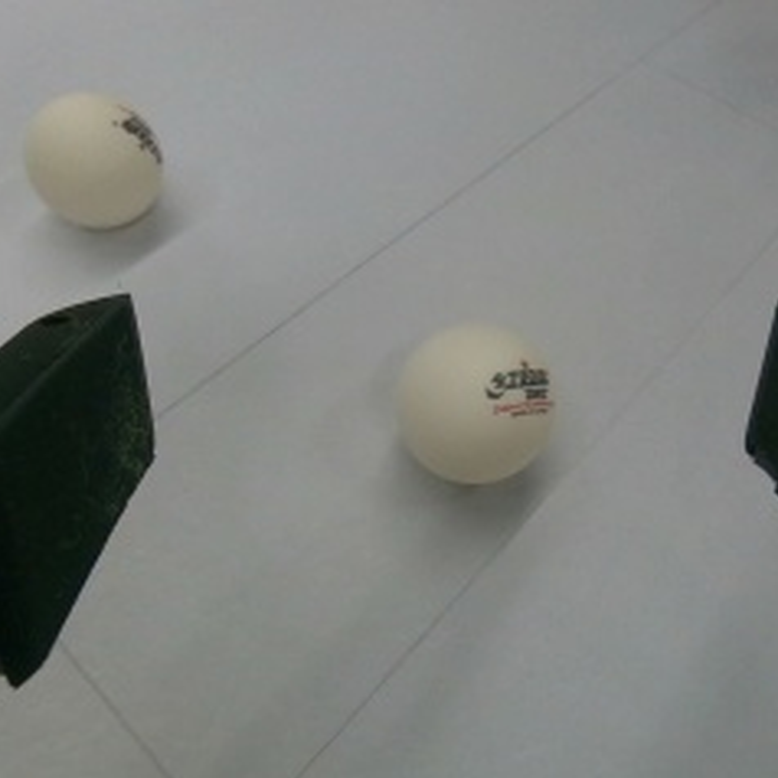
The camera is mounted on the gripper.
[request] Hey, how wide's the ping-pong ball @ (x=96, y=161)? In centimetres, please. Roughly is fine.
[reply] 4 centimetres
